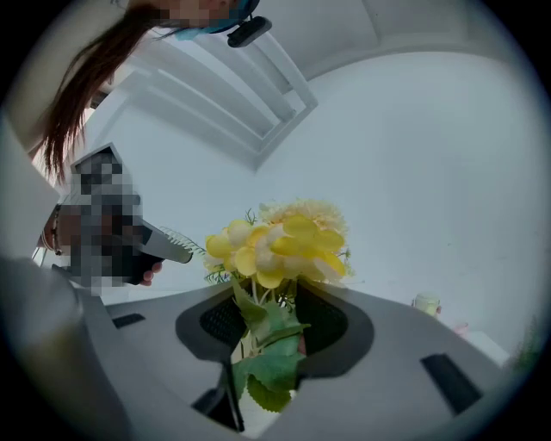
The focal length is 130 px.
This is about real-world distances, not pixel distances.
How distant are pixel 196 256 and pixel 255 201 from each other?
1.630 feet

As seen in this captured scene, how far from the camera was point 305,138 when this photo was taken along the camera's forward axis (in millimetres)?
726

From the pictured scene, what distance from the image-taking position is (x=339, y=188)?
530mm

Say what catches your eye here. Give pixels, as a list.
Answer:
- blooms (280,241)

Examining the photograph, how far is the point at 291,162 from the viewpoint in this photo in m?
0.752

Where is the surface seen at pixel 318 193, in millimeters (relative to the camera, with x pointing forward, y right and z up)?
(592, 195, 111)

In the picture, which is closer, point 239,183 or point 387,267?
point 387,267

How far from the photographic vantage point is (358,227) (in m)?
0.446

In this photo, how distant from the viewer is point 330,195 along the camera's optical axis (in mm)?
550

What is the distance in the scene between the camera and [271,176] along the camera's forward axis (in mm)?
832

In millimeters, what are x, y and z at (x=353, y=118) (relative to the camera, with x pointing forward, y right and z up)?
(542, 414, 532)

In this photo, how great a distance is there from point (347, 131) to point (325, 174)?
0.275 m

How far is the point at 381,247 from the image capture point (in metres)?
0.377

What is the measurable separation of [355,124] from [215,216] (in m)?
0.913

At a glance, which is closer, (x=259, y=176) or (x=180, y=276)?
(x=180, y=276)

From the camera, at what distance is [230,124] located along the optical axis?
81.5 centimetres

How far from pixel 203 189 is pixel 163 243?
63.6 cm

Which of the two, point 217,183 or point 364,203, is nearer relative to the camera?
point 364,203
